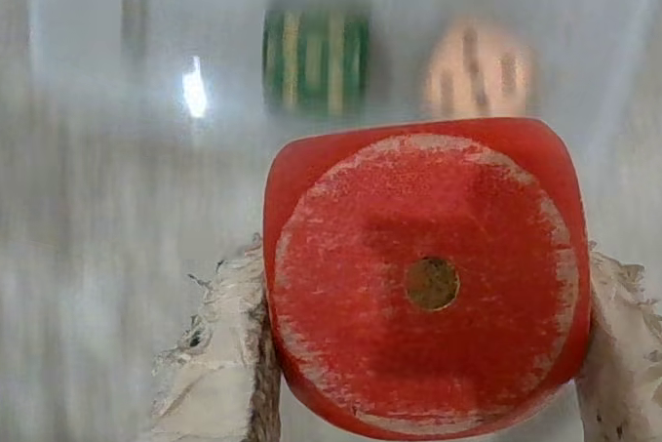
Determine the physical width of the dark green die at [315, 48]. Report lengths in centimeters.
5.2
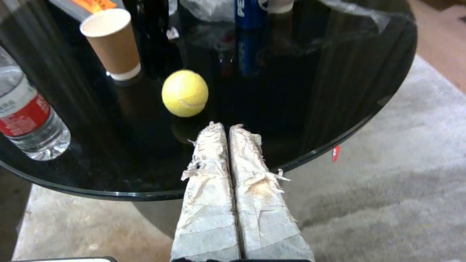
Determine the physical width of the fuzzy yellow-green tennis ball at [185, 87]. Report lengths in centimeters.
6.4
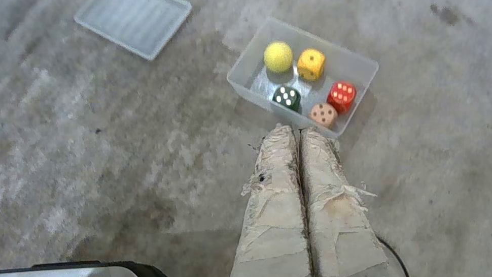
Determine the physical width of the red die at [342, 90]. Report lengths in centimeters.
5.0
